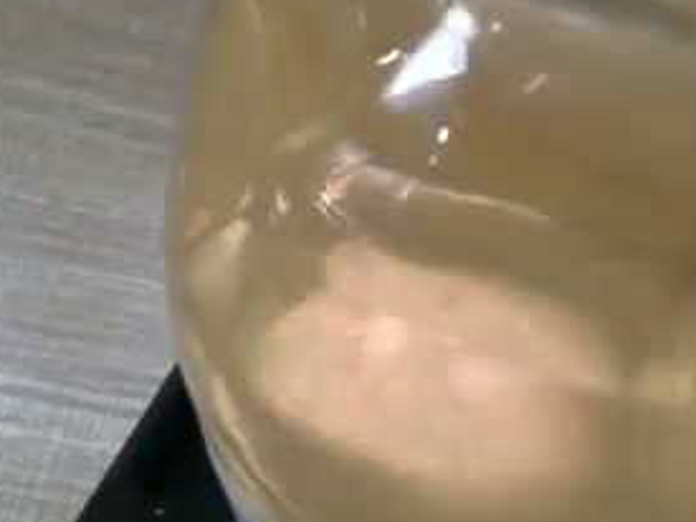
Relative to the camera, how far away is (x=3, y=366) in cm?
20.5

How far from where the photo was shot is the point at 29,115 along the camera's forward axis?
0.24 m

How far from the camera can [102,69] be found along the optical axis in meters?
0.25

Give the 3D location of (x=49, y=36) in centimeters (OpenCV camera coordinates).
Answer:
(-8.6, -6.5, 25.3)

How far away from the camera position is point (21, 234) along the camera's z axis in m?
0.22

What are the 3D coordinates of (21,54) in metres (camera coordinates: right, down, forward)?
(-0.092, -0.058, 0.249)

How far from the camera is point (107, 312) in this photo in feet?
0.70

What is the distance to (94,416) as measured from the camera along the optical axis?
0.662ft

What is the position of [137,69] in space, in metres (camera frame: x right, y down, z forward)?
(-0.060, -0.056, 0.253)

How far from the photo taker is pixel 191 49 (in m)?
0.26

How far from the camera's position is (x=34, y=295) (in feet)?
0.70

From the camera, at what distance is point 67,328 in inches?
8.33
